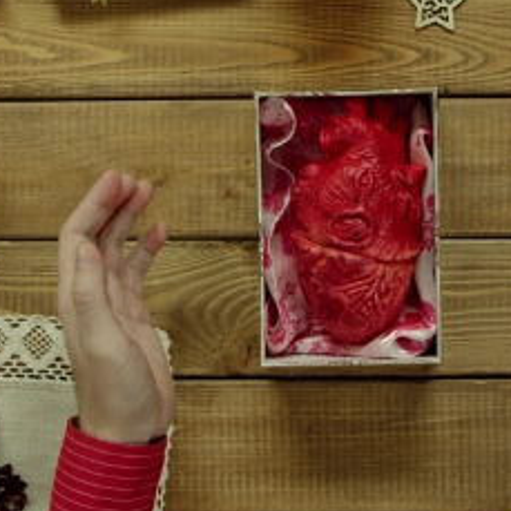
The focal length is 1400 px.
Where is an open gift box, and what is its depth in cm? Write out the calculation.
Location: (349, 228)
Edge pixels: (346, 94), (351, 364)
Size in pixels = √((351 - 346)² + (364 - 94)²) = 270 px
Real size ≈ 18.4 cm
Depth = focal length × real size / size in pixels = 1400 × 18.4 / 270 = 95.4 cm
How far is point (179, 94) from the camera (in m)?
1.001
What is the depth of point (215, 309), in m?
1.006
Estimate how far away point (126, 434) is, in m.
0.868
